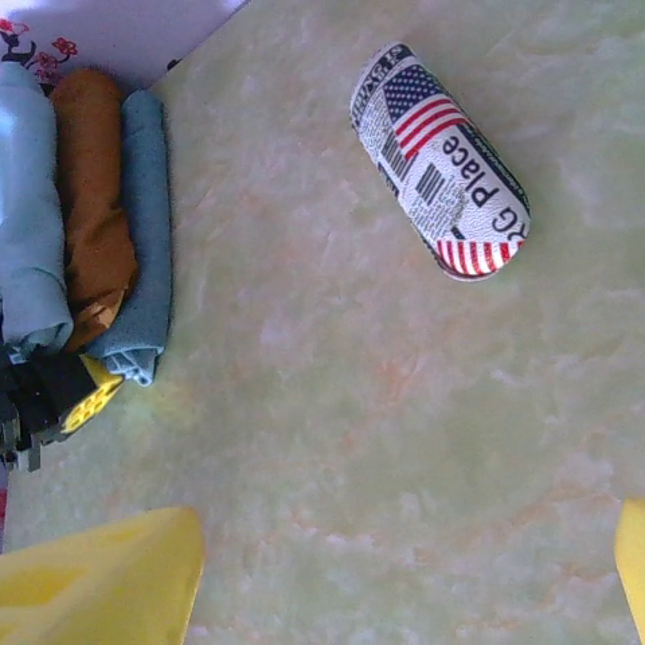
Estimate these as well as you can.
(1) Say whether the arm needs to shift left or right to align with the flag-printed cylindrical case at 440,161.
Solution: right
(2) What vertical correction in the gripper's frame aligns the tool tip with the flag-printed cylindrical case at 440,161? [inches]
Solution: up: 1.4
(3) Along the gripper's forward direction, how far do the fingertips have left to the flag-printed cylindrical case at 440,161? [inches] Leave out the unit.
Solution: 8.0
